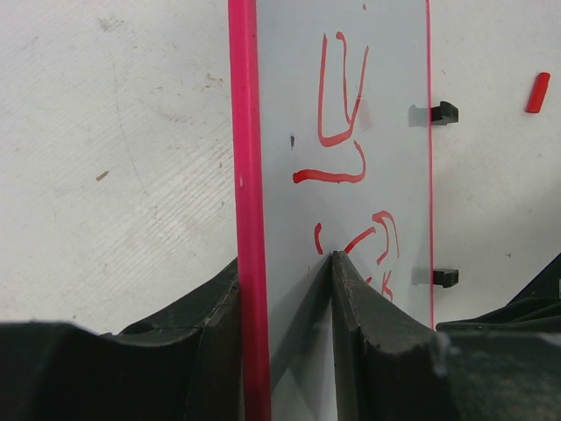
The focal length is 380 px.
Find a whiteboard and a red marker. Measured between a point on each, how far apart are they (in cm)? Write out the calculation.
Whiteboard: at (342, 52), depth ~ 15.8 cm
Red marker: at (533, 107), depth ~ 37.7 cm
Gap across the image ~ 21.6 cm
Depth gap = 37.7 - 15.8 = 21.9 cm
Straight-line distance = sqrt(gap across the image**2 + depth gap**2) = sqrt(21.6**2 + 21.9**2) = 30.8 cm
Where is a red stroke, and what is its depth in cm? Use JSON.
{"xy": [306, 174], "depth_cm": 12.8}
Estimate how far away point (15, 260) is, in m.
0.320
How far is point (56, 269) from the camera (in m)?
0.324
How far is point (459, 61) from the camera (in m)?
0.369
